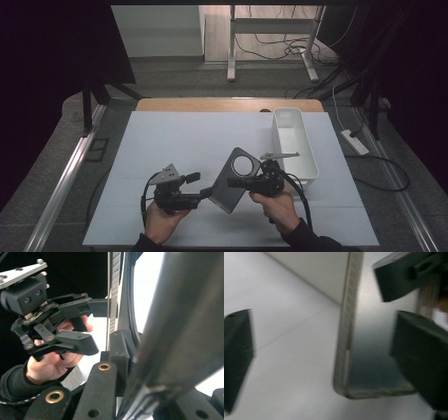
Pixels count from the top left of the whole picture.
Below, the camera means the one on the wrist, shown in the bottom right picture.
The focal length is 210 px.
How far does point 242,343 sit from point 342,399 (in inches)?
6.26

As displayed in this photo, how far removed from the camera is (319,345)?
0.273 metres

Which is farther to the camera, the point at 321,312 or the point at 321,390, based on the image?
the point at 321,312

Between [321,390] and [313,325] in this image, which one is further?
[313,325]

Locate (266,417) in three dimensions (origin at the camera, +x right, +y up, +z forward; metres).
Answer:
(-0.061, -0.072, 0.179)

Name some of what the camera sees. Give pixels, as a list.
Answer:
- plate (375,347)

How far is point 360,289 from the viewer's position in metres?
0.162

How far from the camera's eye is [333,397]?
0.740ft

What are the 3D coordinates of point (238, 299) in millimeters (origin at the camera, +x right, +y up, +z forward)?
(-131, 49, 271)

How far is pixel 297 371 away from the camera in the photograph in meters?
0.229

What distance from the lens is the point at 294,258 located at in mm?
356

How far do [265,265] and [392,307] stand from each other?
0.884 feet

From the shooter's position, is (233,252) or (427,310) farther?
(233,252)

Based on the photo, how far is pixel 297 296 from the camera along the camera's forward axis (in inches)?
13.04

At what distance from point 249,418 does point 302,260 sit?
0.264m

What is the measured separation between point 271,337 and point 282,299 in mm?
83

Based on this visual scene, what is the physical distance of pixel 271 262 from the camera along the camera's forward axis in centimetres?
37.6

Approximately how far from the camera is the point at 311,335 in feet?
0.921
